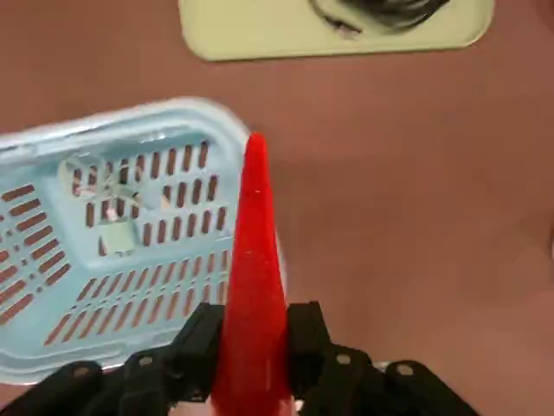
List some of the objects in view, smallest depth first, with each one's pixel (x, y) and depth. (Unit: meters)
1. yellow tray: [214, 29], 0.401 m
2. light blue plastic basket: [63, 299], 0.422 m

